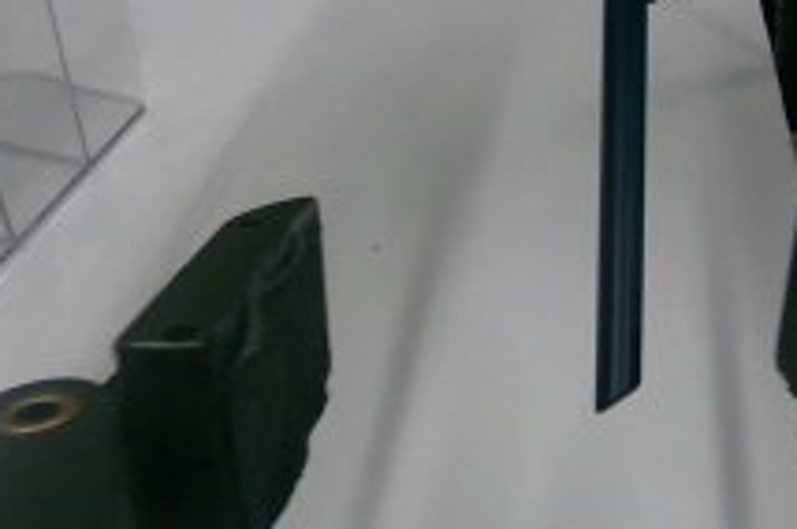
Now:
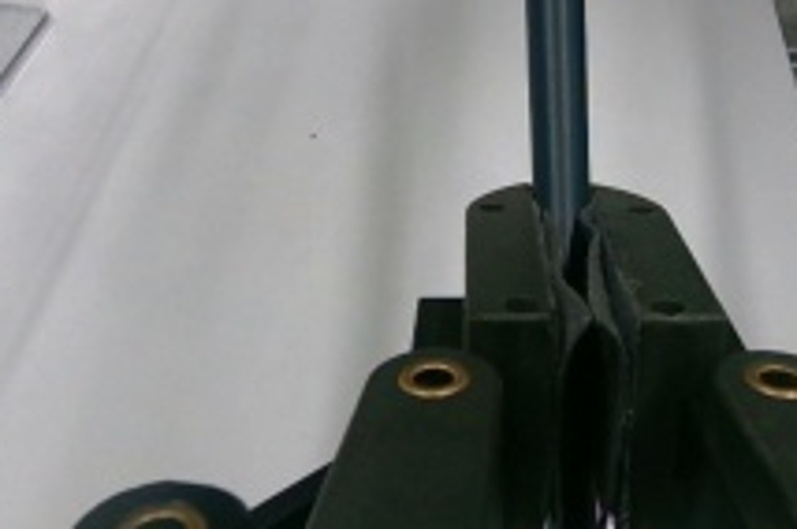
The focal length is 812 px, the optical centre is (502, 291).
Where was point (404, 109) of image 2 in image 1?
[460, 229]
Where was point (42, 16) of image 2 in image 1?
[139, 108]
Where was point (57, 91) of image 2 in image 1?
[142, 175]
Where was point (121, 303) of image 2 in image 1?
hidden
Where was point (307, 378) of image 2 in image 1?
[353, 467]
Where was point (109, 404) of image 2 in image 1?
hidden
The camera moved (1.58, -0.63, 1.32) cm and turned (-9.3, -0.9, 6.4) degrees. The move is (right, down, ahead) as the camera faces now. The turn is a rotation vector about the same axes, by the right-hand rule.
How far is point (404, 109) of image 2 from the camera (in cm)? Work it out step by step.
In image 1: (460, 229)
Lens distortion: small
Corrected for the turn = (460, 229) rotated by (9.3, 0.9, -6.4) degrees = (458, 98)
Parallax in x = 458 - 404 = 54 px
Pixels from centre = 458 - 502 = -44 px
Depth = (focal length * move right - pixels from centre * move ahead) / parallax = (812 * 1.58 - (-44) * 1.32) / 54 = (1282.96 - (-58.08)) / 54 = 1341.04 / 54 = 24.8 cm
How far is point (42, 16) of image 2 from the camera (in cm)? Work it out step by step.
In image 1: (139, 108)
Lens distortion: small
Corrected for the turn = (139, 108) rotated by (9.3, 0.9, -6.4) degrees = (111, 9)
Parallax in x = 111 - 42 = 69 px
Pixels from centre = 111 - 502 = -391 px
Depth = (focal length * move right - pixels from centre * move ahead) / parallax = (812 * 1.58 - (-391) * 1.32) / 69 = (1282.96 - (-516.12)) / 69 = 1799.08 / 69 = 26.1 cm
